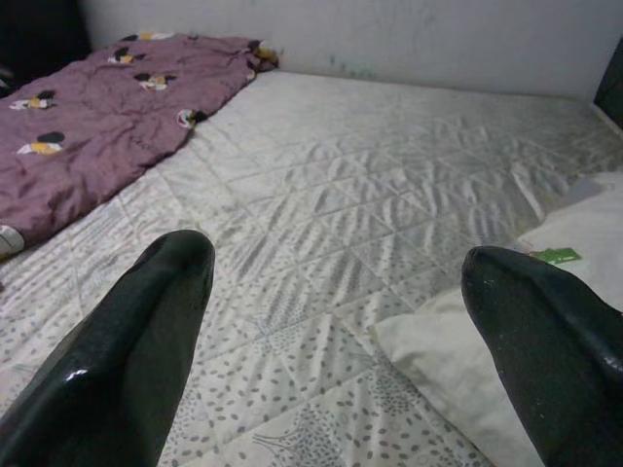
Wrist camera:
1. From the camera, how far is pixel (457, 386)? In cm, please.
Estimated at 36.6 cm.
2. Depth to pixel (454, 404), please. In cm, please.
Approximately 37.3 cm.
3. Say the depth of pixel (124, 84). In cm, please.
Roughly 116.9 cm.
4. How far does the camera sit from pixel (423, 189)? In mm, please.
Approximately 797 mm.
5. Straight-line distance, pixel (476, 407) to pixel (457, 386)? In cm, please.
2.3 cm
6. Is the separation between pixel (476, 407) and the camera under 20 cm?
No
